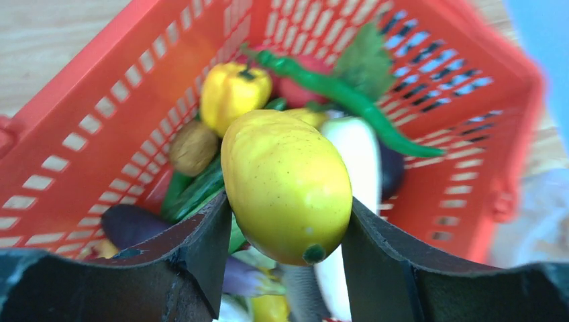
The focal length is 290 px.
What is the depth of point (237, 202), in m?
0.119
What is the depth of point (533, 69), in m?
0.266
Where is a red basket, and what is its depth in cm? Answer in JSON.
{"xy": [100, 100], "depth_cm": 20.0}
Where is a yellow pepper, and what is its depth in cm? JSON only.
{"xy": [232, 94], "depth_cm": 32.0}
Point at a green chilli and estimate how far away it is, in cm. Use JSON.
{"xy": [349, 100], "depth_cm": 28.8}
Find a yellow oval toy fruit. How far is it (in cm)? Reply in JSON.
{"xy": [285, 181], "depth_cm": 10.7}
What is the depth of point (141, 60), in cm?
21.6
